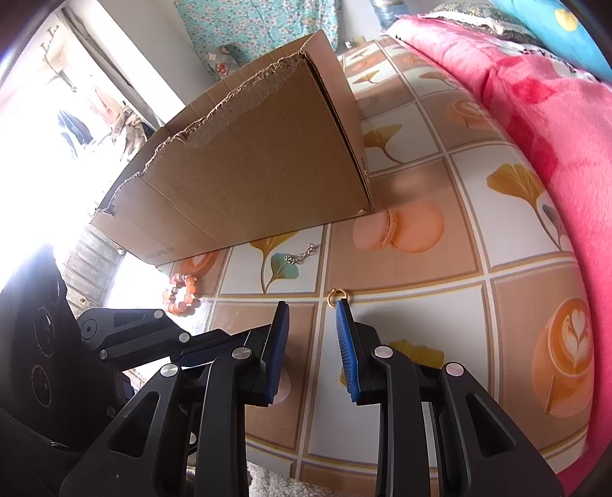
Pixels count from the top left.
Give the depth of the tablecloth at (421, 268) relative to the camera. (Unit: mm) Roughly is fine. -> 122 millimetres.
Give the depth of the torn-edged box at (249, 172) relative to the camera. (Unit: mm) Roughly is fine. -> 133 millimetres.
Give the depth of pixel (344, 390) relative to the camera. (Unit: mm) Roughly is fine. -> 108 millimetres.
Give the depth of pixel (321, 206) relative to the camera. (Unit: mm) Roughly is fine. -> 157 millimetres.
